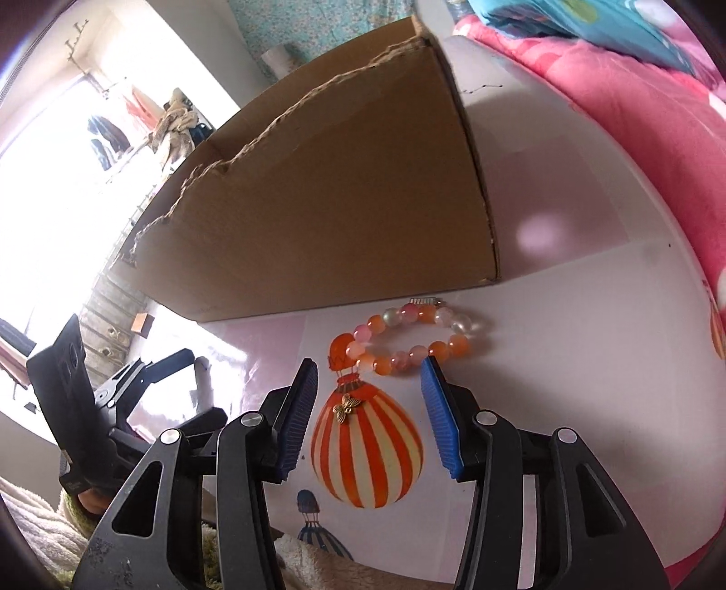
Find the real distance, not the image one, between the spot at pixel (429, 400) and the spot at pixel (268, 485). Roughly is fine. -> Approximately 4 in.
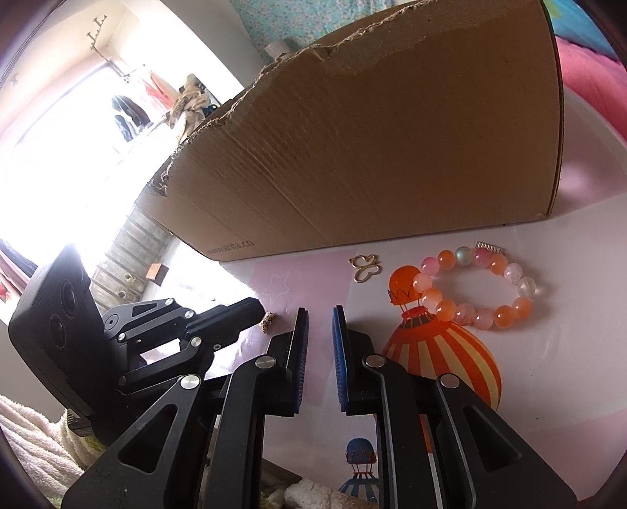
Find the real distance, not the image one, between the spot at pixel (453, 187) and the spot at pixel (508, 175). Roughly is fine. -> Approximately 1 in.
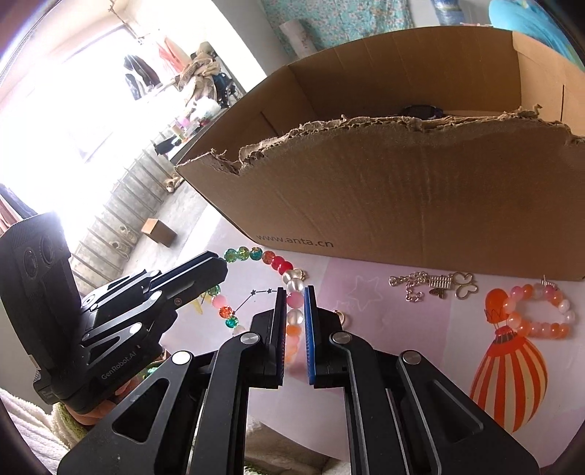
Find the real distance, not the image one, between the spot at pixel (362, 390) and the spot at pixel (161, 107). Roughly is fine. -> Approximately 106 in.
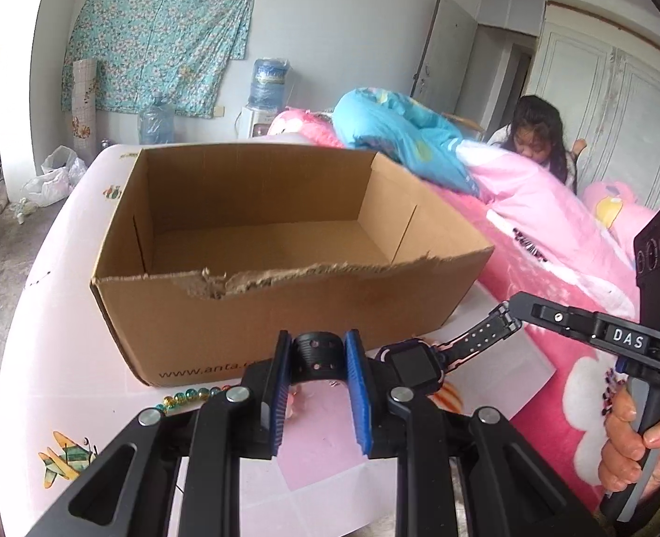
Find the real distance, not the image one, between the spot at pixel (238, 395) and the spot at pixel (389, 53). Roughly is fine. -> Approximately 101 in.
